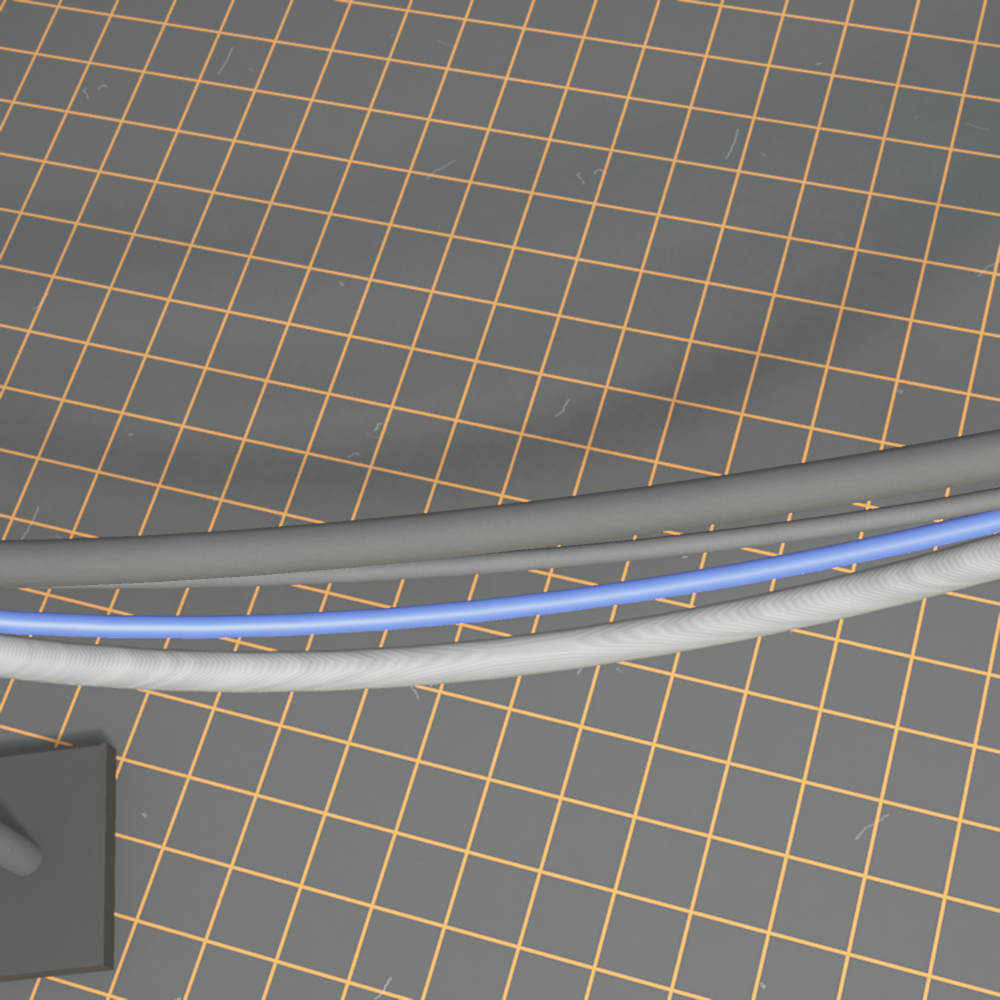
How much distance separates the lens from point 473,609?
0.436 meters

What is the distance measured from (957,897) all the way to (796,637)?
0.345 ft

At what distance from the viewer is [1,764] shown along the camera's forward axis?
0.637 m

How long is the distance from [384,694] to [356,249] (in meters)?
0.193

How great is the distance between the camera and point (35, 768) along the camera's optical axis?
63.5 centimetres

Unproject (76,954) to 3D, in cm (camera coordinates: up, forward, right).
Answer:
(-15.6, 60.5, -14.6)

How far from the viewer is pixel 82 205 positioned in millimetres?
753

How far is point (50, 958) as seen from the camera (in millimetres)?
605

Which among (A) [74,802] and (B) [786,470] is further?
(A) [74,802]

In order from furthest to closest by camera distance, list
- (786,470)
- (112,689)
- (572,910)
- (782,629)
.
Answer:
(112,689), (572,910), (782,629), (786,470)

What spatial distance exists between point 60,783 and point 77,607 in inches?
2.96

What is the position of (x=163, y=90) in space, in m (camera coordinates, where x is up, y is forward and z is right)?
(0.180, 0.772, -0.148)

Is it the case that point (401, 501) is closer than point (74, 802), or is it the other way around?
point (74, 802)

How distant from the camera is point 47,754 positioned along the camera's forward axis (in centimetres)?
63.6

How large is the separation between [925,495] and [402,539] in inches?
12.36

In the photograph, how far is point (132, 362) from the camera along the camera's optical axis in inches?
28.24

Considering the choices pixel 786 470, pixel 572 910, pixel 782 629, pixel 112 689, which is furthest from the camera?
pixel 112 689

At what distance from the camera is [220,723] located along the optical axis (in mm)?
648

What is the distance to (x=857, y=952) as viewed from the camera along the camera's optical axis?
0.585m

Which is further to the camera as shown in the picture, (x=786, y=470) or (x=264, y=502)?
(x=264, y=502)

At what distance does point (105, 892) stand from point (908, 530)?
13.13 inches

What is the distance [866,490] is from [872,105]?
38.3 centimetres

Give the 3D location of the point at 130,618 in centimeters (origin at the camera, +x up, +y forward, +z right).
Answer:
(-2.9, 42.8, -9.0)
